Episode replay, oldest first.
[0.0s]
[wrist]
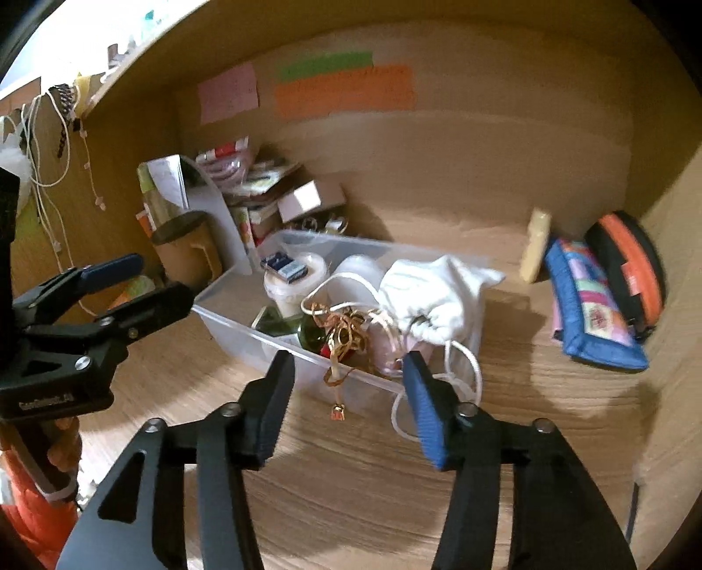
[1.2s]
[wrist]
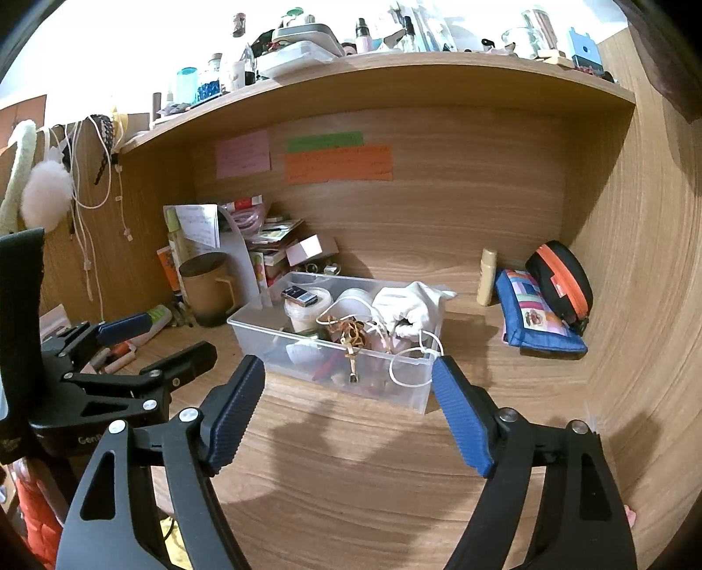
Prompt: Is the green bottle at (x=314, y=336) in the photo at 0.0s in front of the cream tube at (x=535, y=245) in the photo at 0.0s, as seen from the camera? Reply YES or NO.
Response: YES

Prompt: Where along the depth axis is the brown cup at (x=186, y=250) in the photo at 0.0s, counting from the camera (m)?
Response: It's 0.319 m away.

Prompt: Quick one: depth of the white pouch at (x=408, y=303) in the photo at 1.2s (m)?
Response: 0.278 m from the camera.

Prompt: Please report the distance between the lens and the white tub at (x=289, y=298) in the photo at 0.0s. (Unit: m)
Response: It's roughly 0.249 m from the lens.

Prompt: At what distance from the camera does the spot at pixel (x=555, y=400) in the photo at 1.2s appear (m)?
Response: The camera is 0.235 m from the spot at pixel (x=555, y=400) in the photo at 1.2s.

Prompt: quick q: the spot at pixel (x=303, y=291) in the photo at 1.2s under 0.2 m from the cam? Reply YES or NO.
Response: NO

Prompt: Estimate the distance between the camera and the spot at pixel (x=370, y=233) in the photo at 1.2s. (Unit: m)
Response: Looks like 0.489 m.

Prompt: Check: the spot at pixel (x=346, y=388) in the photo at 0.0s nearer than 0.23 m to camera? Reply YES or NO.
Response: YES

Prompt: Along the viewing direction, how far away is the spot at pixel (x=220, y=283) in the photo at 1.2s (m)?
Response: Maybe 0.418 m.

